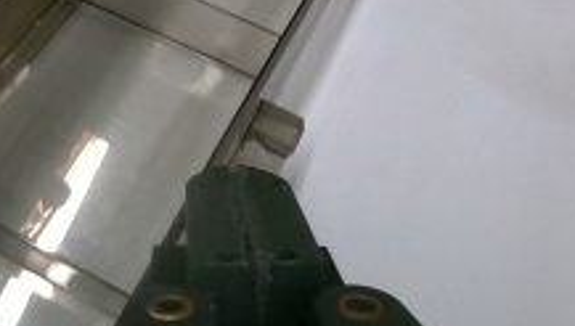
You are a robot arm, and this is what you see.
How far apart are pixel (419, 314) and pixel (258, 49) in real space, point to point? 79mm
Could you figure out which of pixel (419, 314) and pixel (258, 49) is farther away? Pixel (258, 49)
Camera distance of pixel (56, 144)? 132mm
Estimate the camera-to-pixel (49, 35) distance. 147mm
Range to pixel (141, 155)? 136mm
